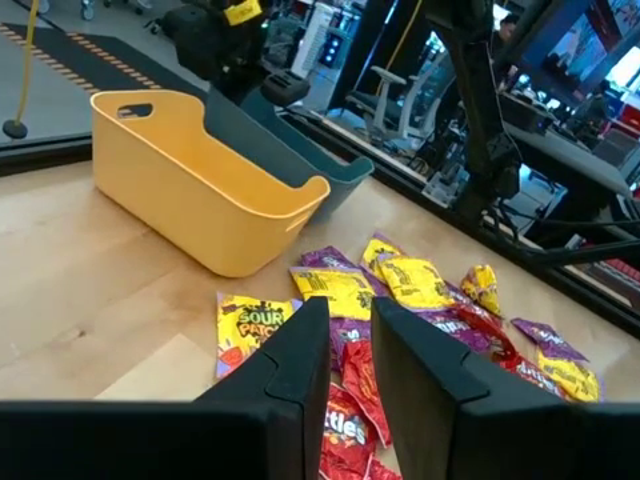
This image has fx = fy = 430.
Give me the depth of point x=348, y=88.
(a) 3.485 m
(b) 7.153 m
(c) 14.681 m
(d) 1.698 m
(a)
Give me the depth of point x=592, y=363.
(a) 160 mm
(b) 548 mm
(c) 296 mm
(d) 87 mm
(b)
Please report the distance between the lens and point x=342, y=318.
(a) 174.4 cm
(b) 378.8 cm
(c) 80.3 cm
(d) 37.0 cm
(d)
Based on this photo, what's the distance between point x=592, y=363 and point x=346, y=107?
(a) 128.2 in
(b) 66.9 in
(a)
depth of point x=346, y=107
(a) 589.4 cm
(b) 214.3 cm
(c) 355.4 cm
(c)
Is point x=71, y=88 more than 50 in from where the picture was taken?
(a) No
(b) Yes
(b)
